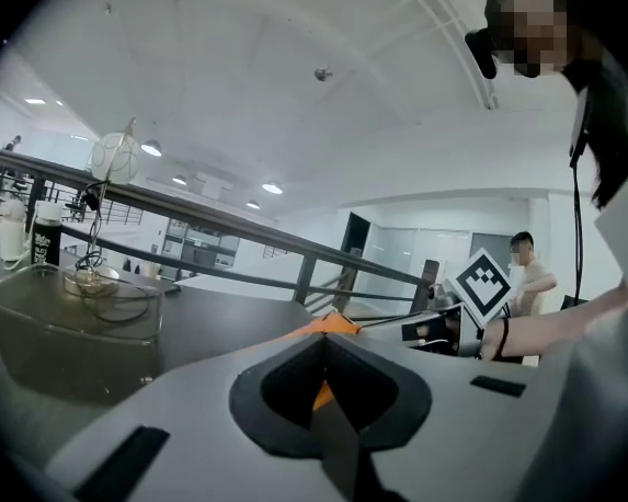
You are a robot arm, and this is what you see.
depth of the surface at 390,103 About 1989 millimeters.
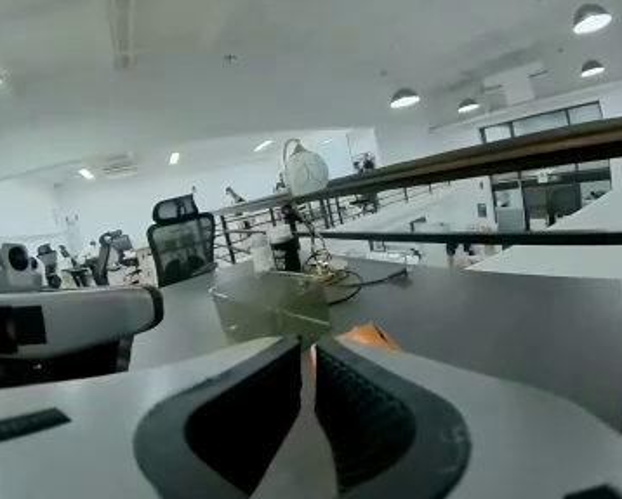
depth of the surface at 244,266 About 1045 millimeters.
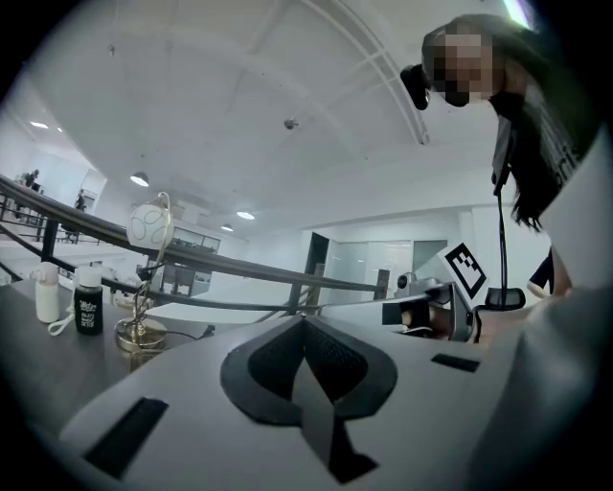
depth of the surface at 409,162 About 2059 millimeters.
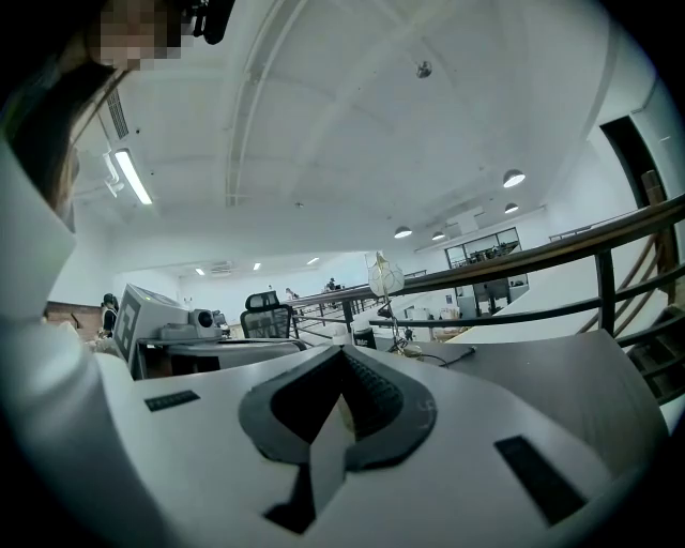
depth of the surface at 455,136 About 2253 millimeters.
